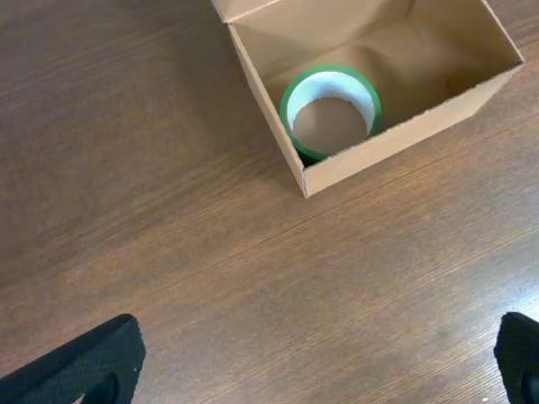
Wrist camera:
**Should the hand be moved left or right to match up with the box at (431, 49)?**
With respect to the fingers, the box at (431, 49) is located on the right.

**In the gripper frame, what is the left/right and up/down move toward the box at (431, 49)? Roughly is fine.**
In gripper coordinates, pointing the fingers straight at the box at (431, 49) calls for a shift of 0.11 m to the right and 0.05 m up.

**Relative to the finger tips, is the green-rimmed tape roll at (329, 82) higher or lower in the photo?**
The green-rimmed tape roll at (329, 82) is higher in the photo.

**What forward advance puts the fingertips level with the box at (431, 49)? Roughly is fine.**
The remaining forward travel before the fingers are even with the box at (431, 49) is 0.35 m.

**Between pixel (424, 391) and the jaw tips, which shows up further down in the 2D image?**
Pixel (424, 391) is further down in the 2D image.

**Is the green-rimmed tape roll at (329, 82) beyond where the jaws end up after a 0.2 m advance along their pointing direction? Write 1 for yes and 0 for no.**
1

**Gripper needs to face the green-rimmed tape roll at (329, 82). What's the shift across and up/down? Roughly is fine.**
To face the green-rimmed tape roll at (329, 82) head-on, the hand should translate 0.01 m to the right and 0.02 m up.

